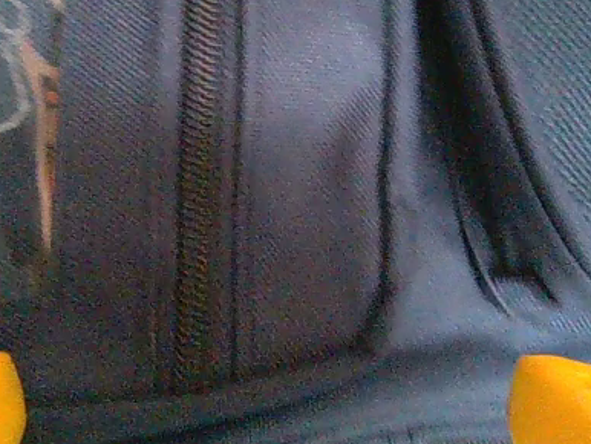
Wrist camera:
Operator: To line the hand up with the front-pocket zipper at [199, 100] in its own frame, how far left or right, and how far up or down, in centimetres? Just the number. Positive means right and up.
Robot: (-1.2, 3.1)
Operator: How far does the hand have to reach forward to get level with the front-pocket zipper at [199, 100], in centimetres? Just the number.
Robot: 4.2
